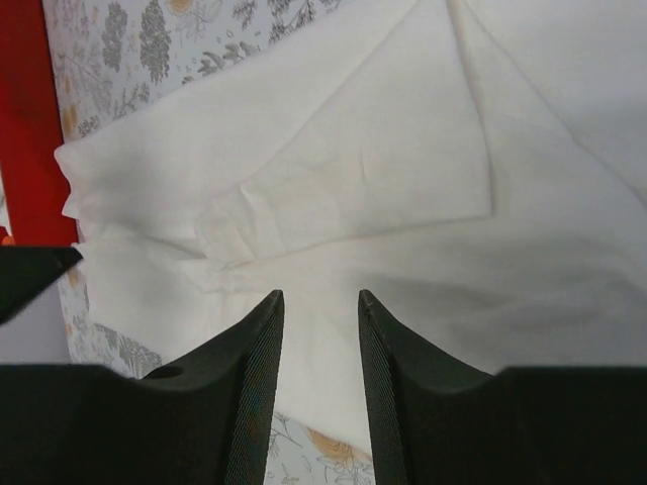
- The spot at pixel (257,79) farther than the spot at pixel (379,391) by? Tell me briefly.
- The spot at pixel (257,79) sits 13.7 centimetres further back.
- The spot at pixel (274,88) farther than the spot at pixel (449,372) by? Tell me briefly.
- The spot at pixel (274,88) sits 14.5 centimetres further back.
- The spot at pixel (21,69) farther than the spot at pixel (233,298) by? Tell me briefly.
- The spot at pixel (21,69) sits 22.2 centimetres further back.
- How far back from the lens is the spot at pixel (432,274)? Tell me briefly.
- 16.4 centimetres from the camera.
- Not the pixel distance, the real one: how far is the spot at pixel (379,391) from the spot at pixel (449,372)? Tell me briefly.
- ~2.3 centimetres
